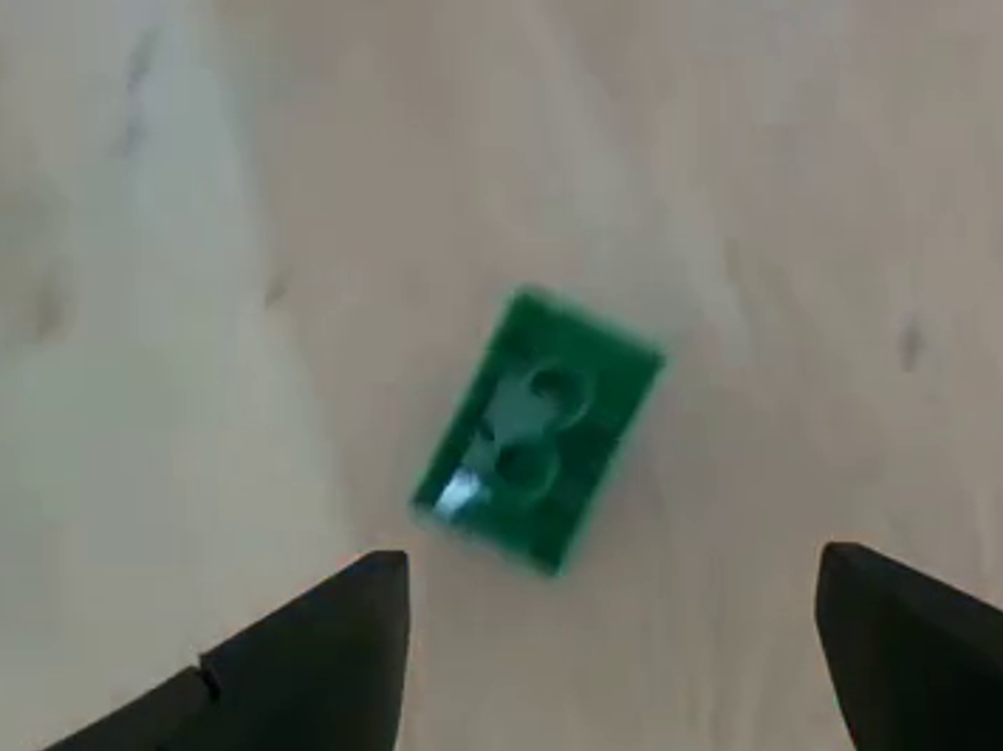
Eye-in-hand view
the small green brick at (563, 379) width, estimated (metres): 0.03
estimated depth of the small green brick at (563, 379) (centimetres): 17
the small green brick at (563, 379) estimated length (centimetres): 5
